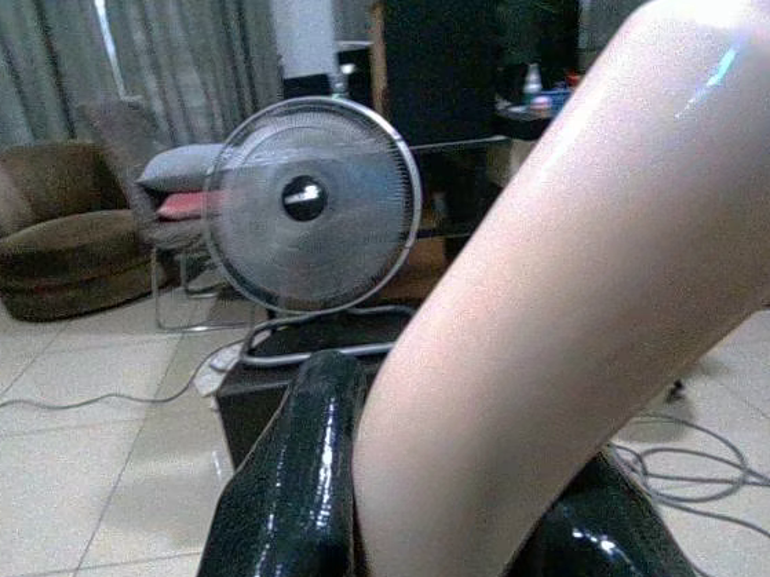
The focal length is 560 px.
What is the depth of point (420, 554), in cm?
6.1
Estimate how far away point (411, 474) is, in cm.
6.0
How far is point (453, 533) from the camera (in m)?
0.06
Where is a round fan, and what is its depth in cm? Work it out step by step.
Location: (313, 207)
Opposite edges: (205, 205), (420, 205)
Apparent size = 420 − 205 = 215 px
True size ≈ 41.4 cm
Distance = focal length × true size ÷ apparent size = 560 × 41.4 ÷ 215 = 107.8 cm
